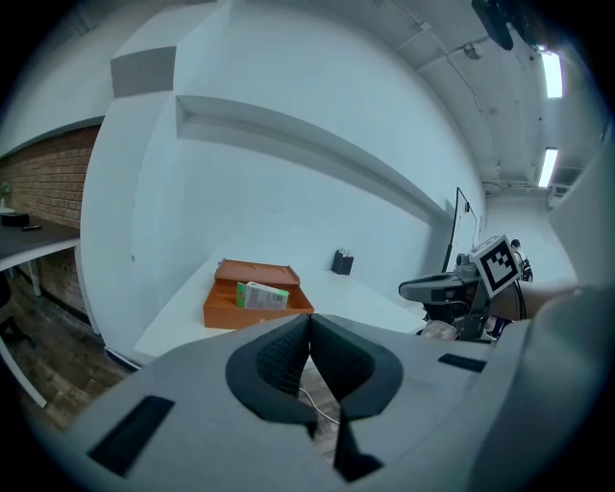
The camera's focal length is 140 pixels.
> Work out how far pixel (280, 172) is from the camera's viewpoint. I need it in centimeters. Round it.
About 81 centimeters from the camera.
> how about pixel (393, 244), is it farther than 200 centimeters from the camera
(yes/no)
no
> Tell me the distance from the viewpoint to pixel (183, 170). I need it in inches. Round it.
About 24 inches.
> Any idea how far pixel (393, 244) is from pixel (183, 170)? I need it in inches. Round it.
Just about 67 inches.
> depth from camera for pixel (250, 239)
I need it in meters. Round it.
Its depth is about 0.82 meters.
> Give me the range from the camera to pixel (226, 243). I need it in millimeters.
Roughly 769 millimeters.
